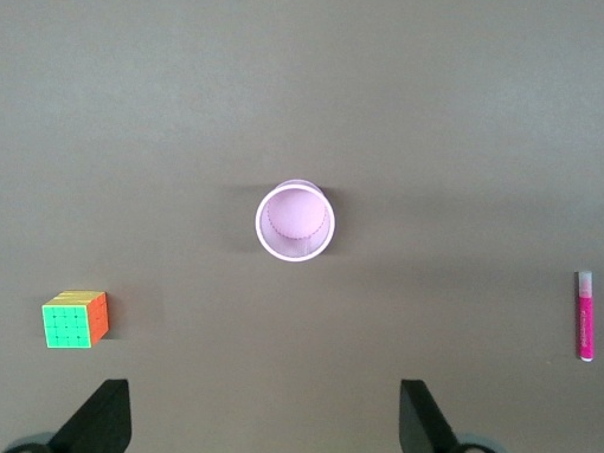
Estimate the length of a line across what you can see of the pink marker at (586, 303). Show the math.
Actual size ≈ 13.1 cm
Edges: (586, 271), (586, 361)
Size in the image = 361 - 271 = 90 px
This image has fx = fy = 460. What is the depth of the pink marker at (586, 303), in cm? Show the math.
Depth = focal length · actual size / size in the image = 460 · 13.1 / 90 = 67.0 cm
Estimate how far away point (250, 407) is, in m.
0.681
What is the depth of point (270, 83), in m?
0.585
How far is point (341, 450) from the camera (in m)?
0.691
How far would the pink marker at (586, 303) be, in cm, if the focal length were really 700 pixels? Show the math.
Depth = focal length · actual size / size in the image = 700 · 13.1 / 90 = 101.9 cm
